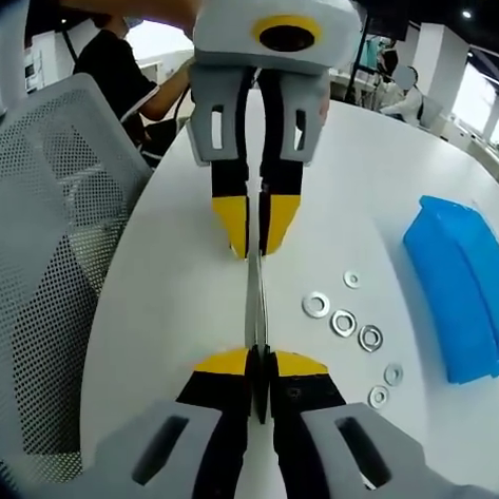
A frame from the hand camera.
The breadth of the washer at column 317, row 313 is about 1.9 cm.
